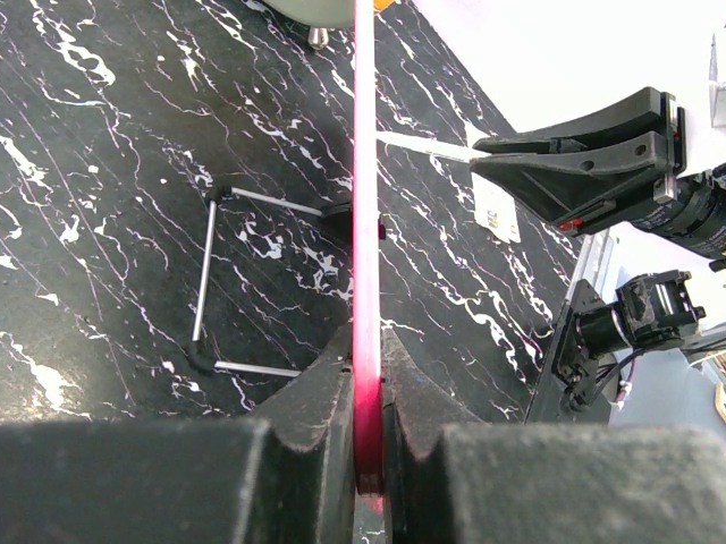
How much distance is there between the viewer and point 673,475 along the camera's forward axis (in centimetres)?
3.0

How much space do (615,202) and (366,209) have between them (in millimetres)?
276

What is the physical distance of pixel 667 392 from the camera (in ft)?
2.486

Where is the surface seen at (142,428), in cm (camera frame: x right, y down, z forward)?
(-1.5, 1.1, 3.3)

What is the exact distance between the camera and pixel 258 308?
389 mm

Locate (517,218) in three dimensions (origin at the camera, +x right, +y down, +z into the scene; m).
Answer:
(0.219, -0.076, 0.688)

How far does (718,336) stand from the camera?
76.1cm

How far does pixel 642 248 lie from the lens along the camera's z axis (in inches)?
33.79

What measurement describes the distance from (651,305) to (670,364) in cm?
33.1

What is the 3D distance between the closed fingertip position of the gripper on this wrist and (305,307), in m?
0.273

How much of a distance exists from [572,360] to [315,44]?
493 mm

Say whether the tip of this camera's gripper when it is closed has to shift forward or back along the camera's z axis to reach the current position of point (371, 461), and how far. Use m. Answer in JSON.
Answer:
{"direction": "back", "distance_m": 0.048}

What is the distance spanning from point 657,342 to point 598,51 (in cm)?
42.6

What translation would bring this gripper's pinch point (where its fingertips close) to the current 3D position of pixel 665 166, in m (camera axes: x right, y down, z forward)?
(0.181, -0.083, 0.140)

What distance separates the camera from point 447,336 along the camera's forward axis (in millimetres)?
508

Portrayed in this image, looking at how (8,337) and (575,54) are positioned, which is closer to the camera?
(8,337)

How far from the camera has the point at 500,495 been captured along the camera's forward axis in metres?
0.030

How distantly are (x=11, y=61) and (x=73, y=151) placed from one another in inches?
3.00

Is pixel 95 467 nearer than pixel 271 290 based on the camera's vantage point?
Yes

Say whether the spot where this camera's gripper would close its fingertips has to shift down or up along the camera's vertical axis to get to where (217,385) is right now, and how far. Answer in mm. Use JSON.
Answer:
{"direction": "down", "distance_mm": 61}

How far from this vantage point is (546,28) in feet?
2.350

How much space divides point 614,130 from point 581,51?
1.577 feet

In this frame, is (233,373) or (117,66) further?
(117,66)

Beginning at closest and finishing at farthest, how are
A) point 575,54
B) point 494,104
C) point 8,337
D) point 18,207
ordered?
point 8,337, point 18,207, point 575,54, point 494,104

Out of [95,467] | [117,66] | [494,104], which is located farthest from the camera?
[494,104]

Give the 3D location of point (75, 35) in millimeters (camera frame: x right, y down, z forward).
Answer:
(-226, -186, 388)

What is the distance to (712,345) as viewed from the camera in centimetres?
77.2
